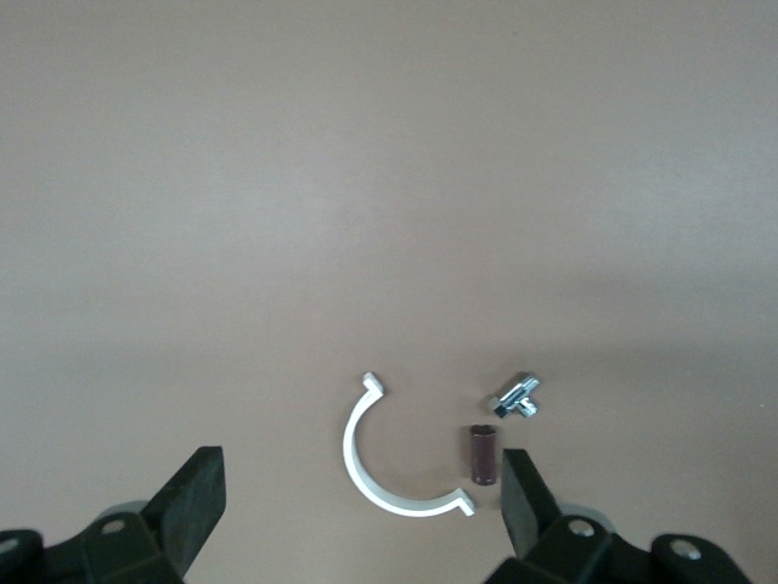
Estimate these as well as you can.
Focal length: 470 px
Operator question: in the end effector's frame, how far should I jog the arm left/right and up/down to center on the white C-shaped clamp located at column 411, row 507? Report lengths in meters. 0.032 to the right, 0.220 down
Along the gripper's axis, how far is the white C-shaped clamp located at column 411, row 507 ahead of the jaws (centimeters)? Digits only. 37.2
